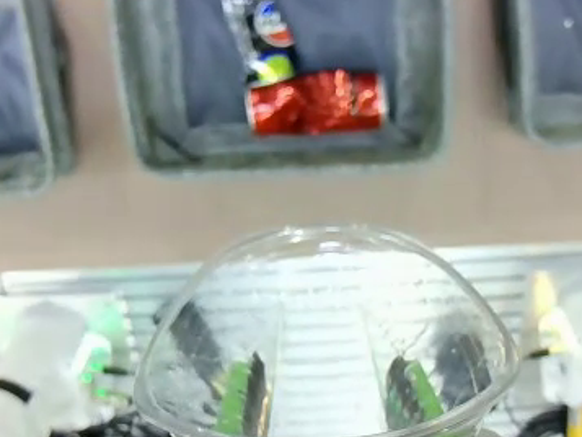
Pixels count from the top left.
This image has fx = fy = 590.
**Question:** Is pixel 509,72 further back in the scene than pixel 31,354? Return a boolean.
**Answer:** False

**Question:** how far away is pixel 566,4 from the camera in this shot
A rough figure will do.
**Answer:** Around 523 millimeters.

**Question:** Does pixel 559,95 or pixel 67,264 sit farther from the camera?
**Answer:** Pixel 67,264.

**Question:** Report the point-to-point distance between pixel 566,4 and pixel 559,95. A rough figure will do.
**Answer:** Around 94 millimeters.

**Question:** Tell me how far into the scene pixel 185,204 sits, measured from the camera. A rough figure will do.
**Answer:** Around 629 millimeters.

